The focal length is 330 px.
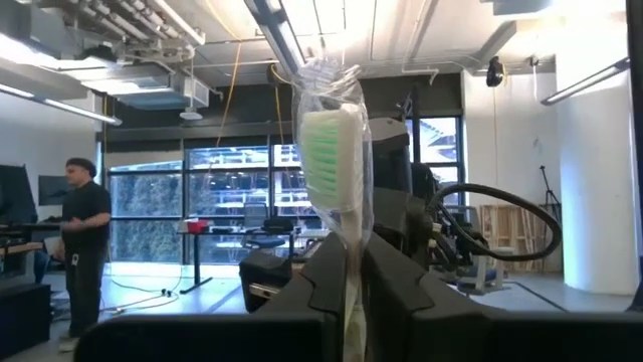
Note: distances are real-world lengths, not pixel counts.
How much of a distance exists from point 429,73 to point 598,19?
6.206 ft

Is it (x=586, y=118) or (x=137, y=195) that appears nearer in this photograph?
(x=586, y=118)

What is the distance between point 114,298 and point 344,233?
464.7cm

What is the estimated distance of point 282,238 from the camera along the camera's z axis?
4.44m

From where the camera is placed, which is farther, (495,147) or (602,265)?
(495,147)

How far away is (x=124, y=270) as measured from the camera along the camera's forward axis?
484.4cm

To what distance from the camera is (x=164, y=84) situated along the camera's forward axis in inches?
164.03

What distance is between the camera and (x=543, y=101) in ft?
13.81

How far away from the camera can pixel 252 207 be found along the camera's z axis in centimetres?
472.7

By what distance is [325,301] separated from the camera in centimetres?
6.2

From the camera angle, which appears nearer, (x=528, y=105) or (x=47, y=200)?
(x=47, y=200)

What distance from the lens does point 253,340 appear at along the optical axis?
1.39 inches

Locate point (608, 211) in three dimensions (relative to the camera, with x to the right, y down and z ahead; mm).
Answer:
(3206, 310, 3618)

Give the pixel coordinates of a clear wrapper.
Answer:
[334,151]

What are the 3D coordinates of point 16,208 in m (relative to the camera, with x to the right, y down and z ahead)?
(-3.090, 0.247, 3.240)

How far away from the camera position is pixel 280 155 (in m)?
4.76

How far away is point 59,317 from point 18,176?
5.072 feet

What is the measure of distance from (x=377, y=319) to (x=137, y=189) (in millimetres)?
5742
